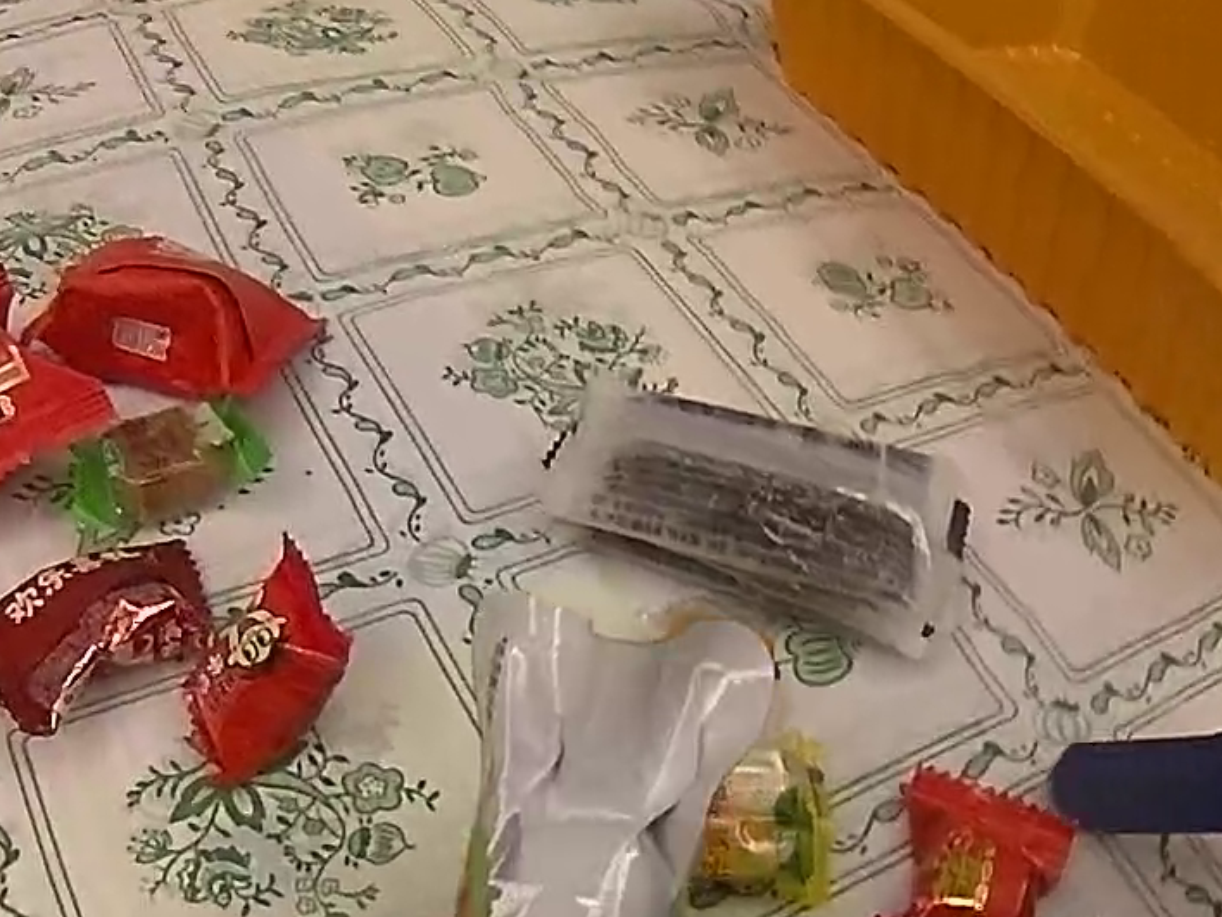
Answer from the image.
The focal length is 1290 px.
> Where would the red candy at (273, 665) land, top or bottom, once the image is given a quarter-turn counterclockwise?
bottom
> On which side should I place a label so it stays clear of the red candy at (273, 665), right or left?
right
